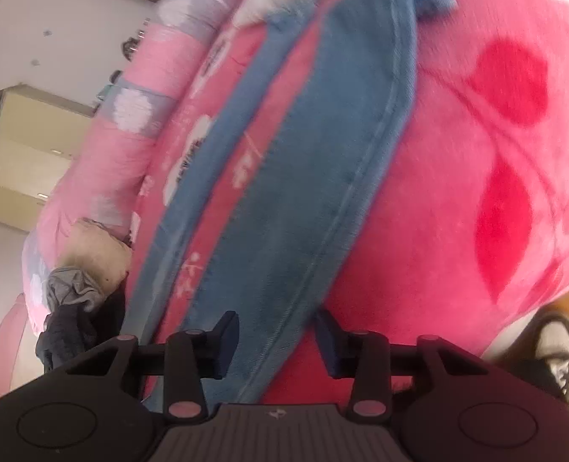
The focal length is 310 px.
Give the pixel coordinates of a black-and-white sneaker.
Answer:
(560, 350)

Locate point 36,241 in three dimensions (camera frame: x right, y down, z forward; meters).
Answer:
(-0.910, 0.031, 0.897)

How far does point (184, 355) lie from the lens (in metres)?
0.080

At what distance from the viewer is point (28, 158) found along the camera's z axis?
1723mm

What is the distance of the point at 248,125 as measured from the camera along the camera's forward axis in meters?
0.358

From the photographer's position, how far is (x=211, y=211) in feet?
1.174

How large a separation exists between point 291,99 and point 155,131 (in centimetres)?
68.2

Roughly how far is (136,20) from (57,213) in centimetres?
197.2

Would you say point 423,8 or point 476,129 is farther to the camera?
point 423,8

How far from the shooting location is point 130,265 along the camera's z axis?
790 millimetres

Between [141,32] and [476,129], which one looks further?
[141,32]

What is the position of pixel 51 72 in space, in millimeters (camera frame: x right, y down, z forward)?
(-1899, -1330, 1824)

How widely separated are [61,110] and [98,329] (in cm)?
191.9

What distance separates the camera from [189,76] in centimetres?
82.3

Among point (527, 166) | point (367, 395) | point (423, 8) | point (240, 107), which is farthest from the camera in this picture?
point (240, 107)

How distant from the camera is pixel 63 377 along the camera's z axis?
2.29 inches

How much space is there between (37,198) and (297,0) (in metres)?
2.435

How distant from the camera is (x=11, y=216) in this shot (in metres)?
1.843
